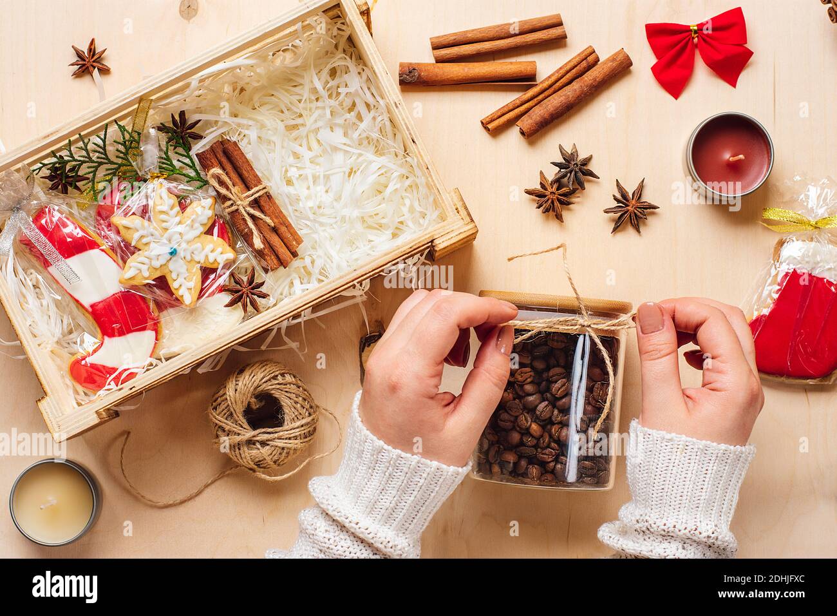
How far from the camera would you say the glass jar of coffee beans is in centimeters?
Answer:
approximately 41.4 cm
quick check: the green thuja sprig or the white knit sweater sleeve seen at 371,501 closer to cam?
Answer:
the white knit sweater sleeve
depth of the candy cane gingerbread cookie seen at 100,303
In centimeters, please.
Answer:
approximately 44.6 cm
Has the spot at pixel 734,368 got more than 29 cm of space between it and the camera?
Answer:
yep
